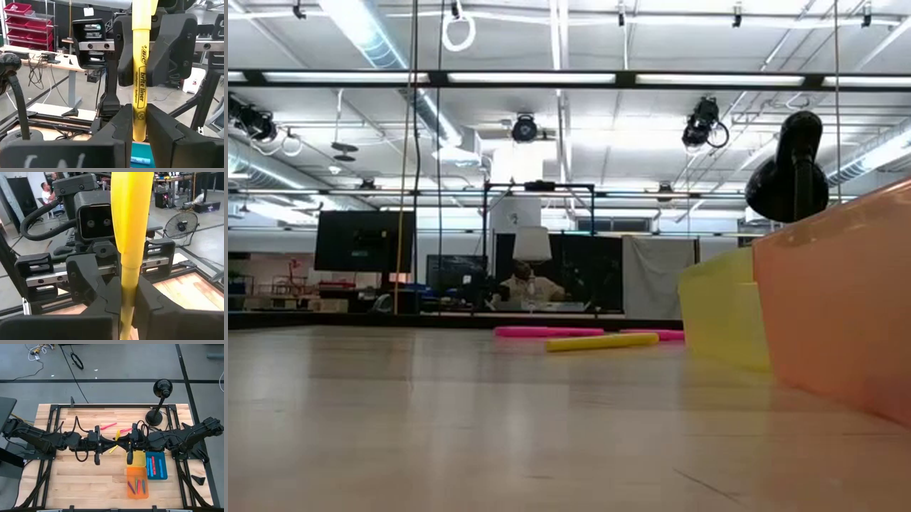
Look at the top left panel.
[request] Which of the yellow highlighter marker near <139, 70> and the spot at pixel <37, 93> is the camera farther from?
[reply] The spot at pixel <37, 93>.
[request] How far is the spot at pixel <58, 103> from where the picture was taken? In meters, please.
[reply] 2.53 m.
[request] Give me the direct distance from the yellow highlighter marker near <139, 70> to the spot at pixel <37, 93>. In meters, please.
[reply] 3.07 m.
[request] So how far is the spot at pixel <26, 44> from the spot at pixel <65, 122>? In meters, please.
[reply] 4.77 m.
